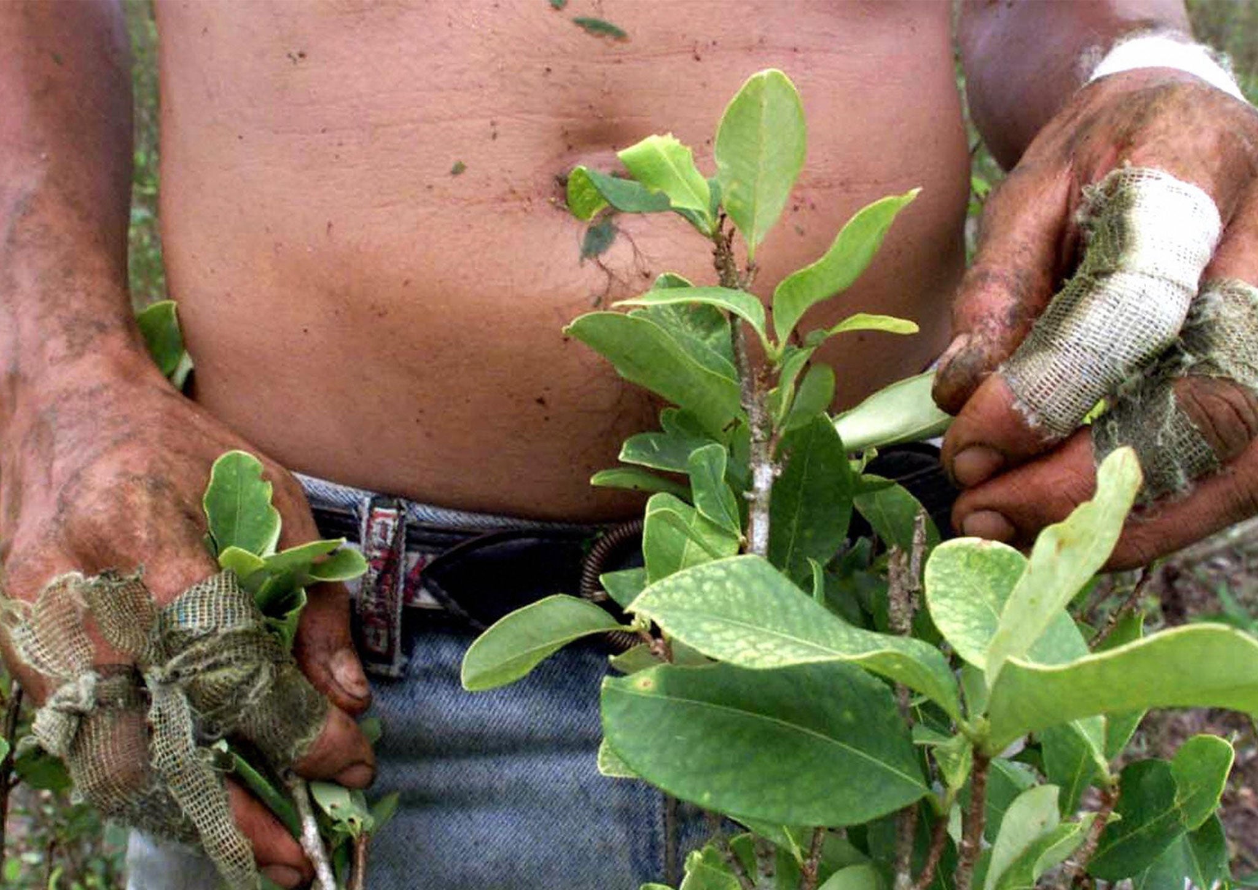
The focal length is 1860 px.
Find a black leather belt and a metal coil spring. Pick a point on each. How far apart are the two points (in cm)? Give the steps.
Black leather belt: pixel (521, 560), depth ~ 65.7 cm
Metal coil spring: pixel (600, 564), depth ~ 64.3 cm
Offset across the image ~ 2.8 cm
Depth offset = 65.7 - 64.3 = 1.4 cm
Total distance = sqrt(offset across the image**2 + depth offset**2) = sqrt(2.8**2 + 1.4**2) = 3.1 cm
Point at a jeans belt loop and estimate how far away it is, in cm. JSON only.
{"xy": [382, 586], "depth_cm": 66.0}
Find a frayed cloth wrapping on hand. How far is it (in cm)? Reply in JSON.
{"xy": [1115, 296], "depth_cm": 54.1}
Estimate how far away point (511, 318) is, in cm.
63.5
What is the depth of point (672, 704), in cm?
46.1
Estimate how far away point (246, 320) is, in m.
0.673
